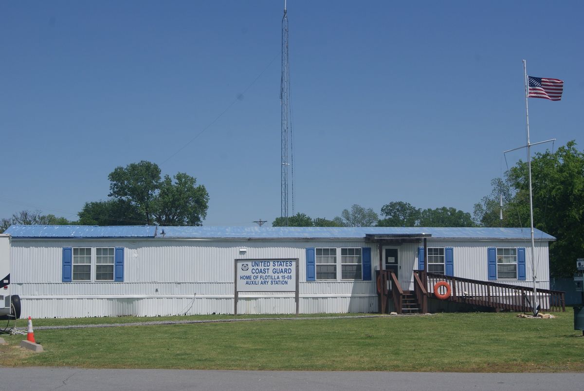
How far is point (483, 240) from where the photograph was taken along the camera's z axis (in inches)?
1057

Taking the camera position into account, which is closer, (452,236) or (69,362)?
(69,362)

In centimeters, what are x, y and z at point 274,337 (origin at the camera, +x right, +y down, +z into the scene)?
(-48, 385, 1684)

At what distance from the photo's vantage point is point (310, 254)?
26.1m

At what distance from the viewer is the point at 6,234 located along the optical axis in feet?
60.3

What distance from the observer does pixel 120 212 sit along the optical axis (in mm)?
70562

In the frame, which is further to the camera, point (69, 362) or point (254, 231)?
point (254, 231)

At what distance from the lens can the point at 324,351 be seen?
46.4ft

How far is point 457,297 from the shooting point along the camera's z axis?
81.9ft

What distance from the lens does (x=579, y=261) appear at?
2361 centimetres

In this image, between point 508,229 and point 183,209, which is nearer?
point 508,229

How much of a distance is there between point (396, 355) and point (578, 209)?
23.4 metres

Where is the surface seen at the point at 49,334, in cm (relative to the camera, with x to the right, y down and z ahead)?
(-702, 402, 1803)

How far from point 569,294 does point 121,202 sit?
50.5 m

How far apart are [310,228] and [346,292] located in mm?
3433

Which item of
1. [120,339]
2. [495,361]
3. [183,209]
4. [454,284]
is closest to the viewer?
[495,361]

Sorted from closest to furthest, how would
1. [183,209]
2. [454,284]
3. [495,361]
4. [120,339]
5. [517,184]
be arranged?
1. [495,361]
2. [120,339]
3. [454,284]
4. [517,184]
5. [183,209]

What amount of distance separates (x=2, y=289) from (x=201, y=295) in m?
8.90

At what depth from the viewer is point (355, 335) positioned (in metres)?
17.2

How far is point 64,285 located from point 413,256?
14422 mm

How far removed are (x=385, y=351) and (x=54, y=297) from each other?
15802 mm

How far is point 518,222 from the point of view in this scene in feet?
157

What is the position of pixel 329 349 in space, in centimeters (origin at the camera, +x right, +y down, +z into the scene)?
(88, 358, 1445)
